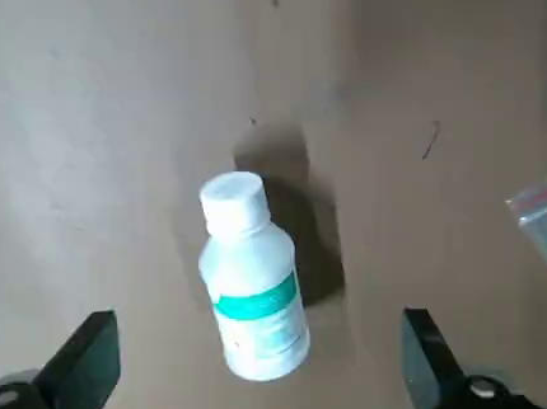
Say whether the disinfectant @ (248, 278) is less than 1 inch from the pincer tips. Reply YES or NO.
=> NO.
